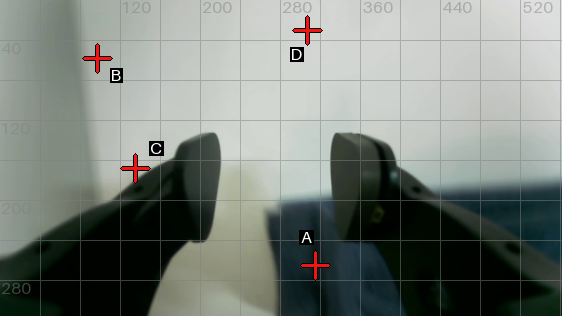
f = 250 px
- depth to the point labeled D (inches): 7.4
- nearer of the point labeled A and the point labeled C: point labeled A
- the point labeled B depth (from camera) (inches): 12.8
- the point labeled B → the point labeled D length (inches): 11.4
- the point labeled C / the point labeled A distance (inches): 8.8
